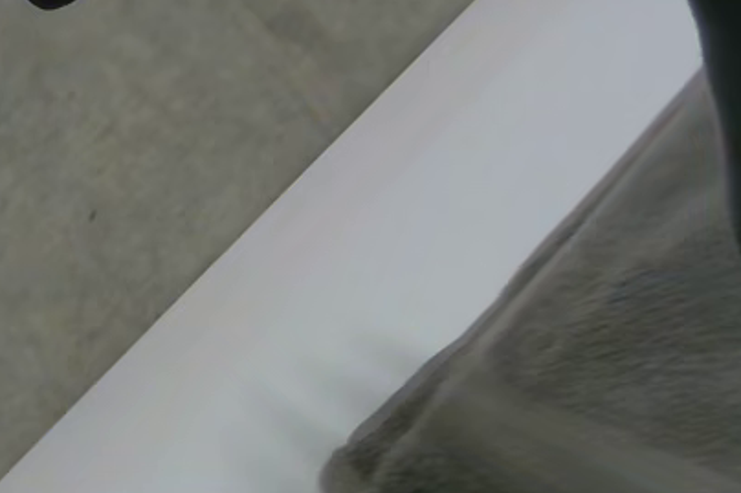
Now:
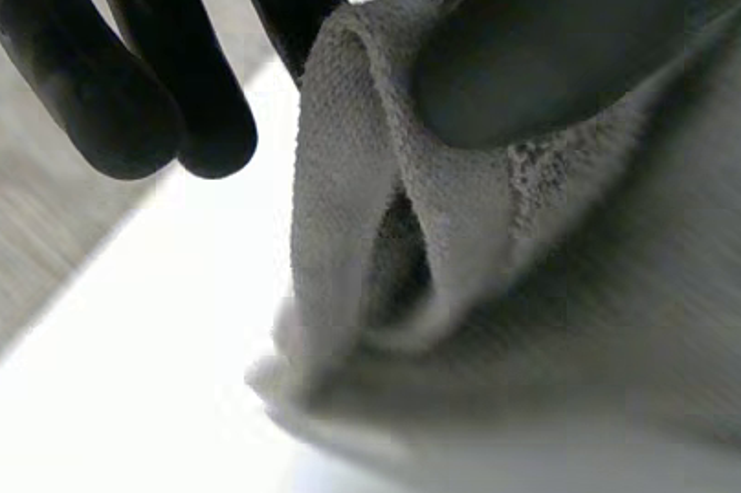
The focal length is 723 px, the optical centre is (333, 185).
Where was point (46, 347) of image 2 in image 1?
[340, 189]
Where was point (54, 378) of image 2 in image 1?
[372, 210]
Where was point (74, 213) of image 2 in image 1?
[343, 75]
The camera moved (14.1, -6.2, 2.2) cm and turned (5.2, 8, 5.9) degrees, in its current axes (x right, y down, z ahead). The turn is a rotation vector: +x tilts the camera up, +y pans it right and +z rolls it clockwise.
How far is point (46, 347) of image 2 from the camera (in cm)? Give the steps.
Same point in image 1: (340, 189)
Lens distortion: small
Corrected for the turn = (340, 189) rotated by (-5.2, -8, -5.9) degrees = (242, 260)
Parallax in x = 242 - 46 = 196 px
Pixels from centre = 242 - 333 = -91 px
Depth = (focal length * move right - pixels from centre * move ahead) / parallax = (723 * 14.1 - (-91) * 2.2) / 196 = (10194.3 - (-200.2)) / 196 = 10394.5 / 196 = 53.0 cm
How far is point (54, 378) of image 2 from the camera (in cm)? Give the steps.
Same point in image 1: (372, 210)
Lens distortion: small
Corrected for the turn = (372, 210) rotated by (-5.2, -8, -5.9) degrees = (277, 277)
Parallax in x = 277 - 54 = 223 px
Pixels from centre = 277 - 333 = -56 px
Depth = (focal length * move right - pixels from centre * move ahead) / parallax = (723 * 14.1 - (-56) * 2.2) / 223 = (10194.3 - (-123.2)) / 223 = 10317.5 / 223 = 46.3 cm
